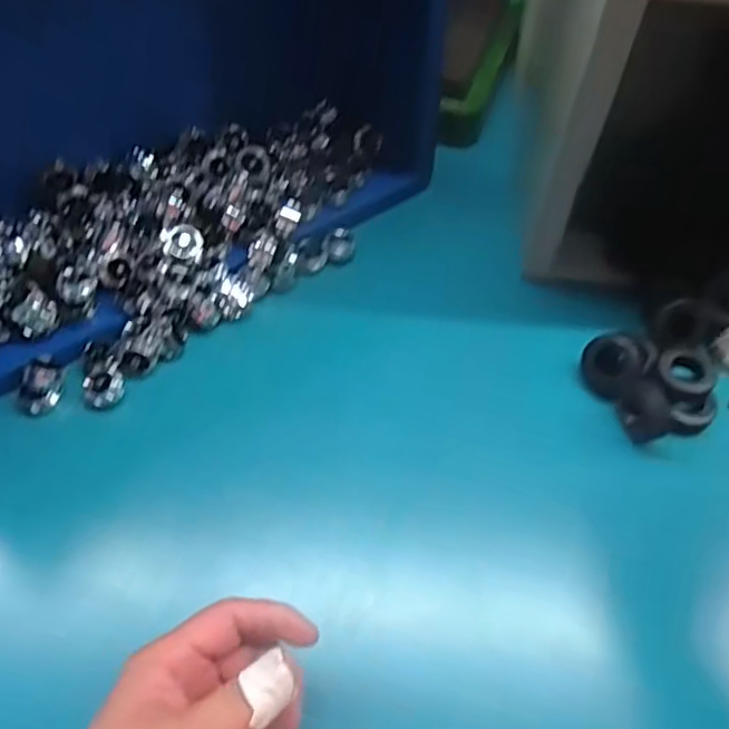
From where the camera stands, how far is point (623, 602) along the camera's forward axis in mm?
525

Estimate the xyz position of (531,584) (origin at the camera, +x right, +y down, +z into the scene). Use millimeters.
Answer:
(138, 182, 556)

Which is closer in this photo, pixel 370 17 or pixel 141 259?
pixel 141 259

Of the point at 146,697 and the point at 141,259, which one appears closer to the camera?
the point at 146,697

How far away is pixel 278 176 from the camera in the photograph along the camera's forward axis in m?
0.519

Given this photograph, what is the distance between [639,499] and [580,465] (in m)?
0.053

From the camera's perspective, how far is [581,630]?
1.743 feet

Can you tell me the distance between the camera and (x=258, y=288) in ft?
1.587

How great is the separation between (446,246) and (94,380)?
1.052ft

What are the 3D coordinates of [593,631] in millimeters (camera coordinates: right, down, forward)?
(179, 209, 527)

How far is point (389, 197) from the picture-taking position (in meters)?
0.542

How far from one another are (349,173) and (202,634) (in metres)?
0.365

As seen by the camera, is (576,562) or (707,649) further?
(576,562)

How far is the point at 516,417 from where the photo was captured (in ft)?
1.940

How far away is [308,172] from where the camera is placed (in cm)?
53.2

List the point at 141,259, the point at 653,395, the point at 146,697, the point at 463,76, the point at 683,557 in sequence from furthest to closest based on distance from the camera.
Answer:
the point at 463,76
the point at 683,557
the point at 141,259
the point at 653,395
the point at 146,697

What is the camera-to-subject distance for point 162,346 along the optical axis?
1.479 ft

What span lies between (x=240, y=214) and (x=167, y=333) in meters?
0.107

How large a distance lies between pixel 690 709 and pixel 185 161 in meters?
0.540

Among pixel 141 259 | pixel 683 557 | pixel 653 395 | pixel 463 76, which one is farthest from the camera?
pixel 463 76

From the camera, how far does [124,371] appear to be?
445 millimetres

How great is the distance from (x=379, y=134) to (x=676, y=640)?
0.454m

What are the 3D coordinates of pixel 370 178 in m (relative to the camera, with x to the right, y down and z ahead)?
(0.005, -0.148, 0.535)
